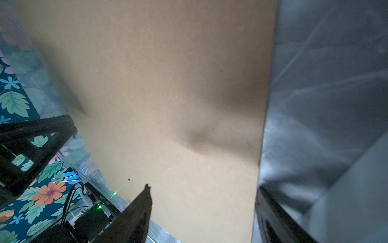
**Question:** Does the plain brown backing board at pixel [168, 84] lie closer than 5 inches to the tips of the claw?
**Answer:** Yes

